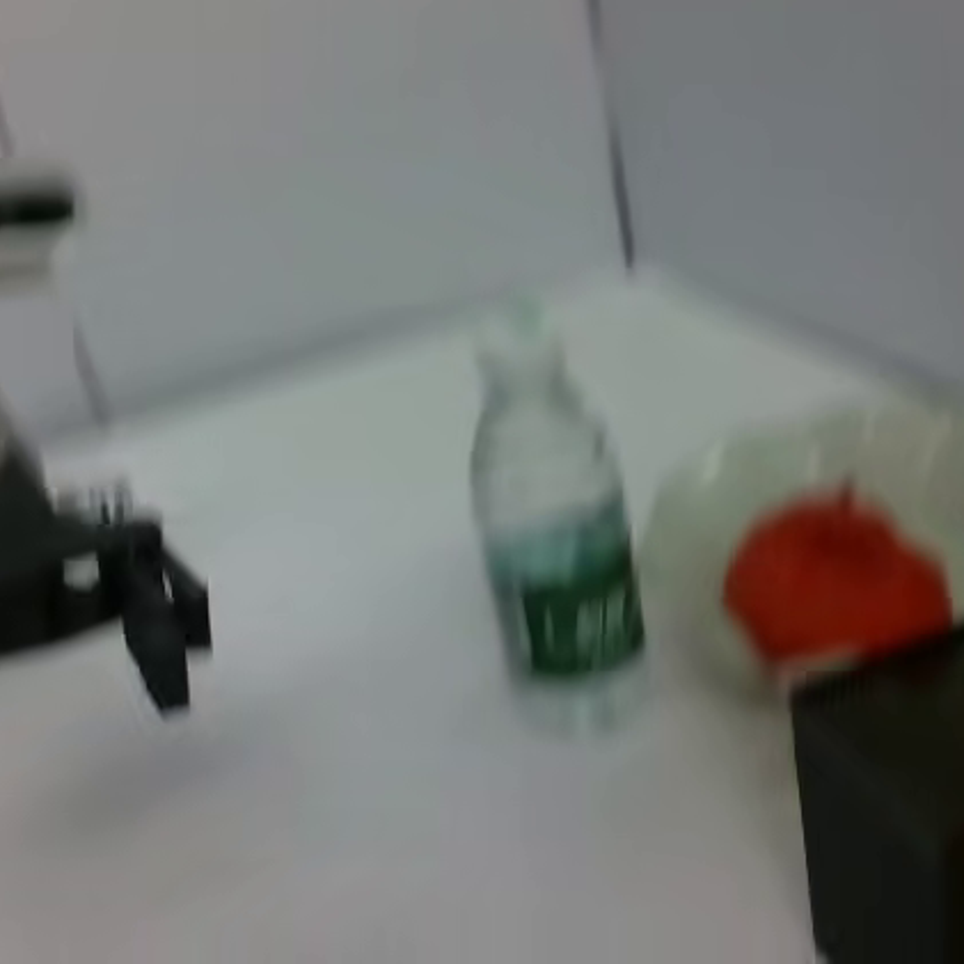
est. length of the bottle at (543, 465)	168mm
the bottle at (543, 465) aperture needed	56mm
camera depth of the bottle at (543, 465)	519mm
